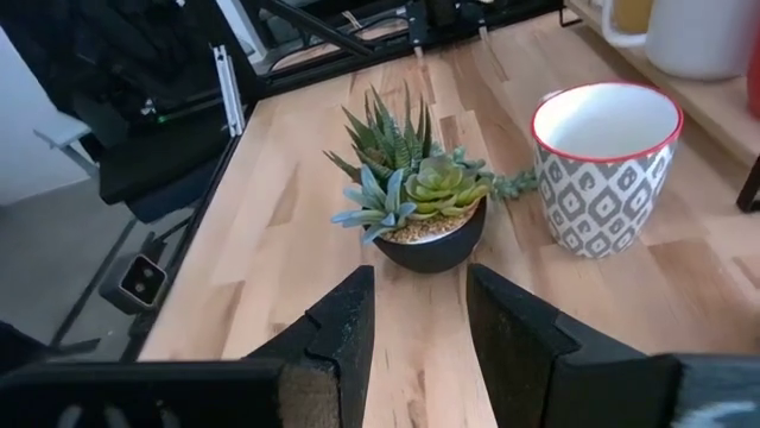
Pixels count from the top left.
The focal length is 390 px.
Would a gripper moving from the patterned mug near (608, 125) to the small potted succulent near (425, 188) need to go rightward in the frame?
1: yes
2: no
Answer: 2
Which should a helper touch first if told to work through the objects from left to right in this photo, the patterned mug near (608, 125) or the small potted succulent near (425, 188)?
1: the small potted succulent
2: the patterned mug
Answer: 1
